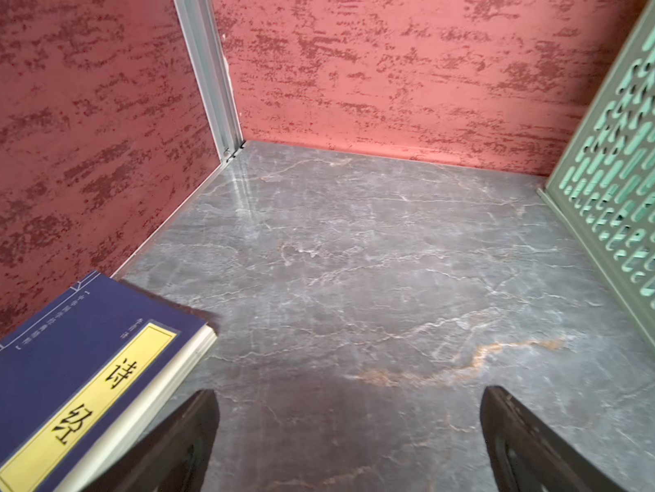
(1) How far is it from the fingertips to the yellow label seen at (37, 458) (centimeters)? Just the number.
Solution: 18.0
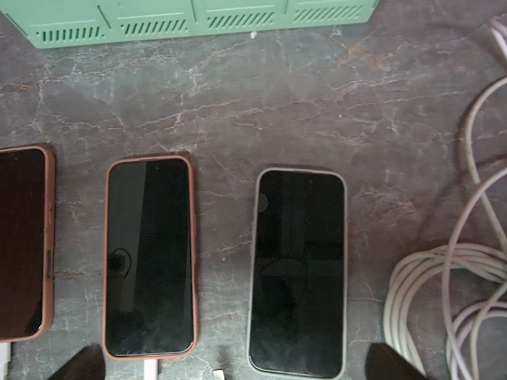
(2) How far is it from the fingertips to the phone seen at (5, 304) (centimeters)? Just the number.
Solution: 22.3
